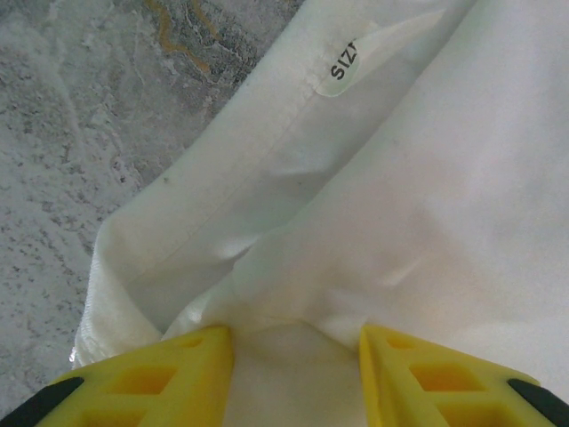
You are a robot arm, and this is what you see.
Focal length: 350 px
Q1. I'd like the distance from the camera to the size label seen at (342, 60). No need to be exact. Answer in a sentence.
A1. It's roughly 92 millimeters from the lens.

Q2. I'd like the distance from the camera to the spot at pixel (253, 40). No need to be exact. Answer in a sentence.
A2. It's roughly 90 millimeters from the lens.

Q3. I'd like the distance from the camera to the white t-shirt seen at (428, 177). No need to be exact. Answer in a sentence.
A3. It's roughly 95 millimeters from the lens.

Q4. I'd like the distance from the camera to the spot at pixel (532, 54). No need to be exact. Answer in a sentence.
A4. It's roughly 97 millimeters from the lens.

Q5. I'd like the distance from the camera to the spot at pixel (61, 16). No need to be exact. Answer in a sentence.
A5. It's roughly 83 millimeters from the lens.

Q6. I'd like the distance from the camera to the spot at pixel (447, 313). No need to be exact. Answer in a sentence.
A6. It's roughly 102 millimeters from the lens.

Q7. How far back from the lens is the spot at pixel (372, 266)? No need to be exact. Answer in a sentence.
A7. It's 95 millimeters away.

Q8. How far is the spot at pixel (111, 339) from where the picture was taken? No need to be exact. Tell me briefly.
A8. Roughly 85 millimeters from the viewpoint.

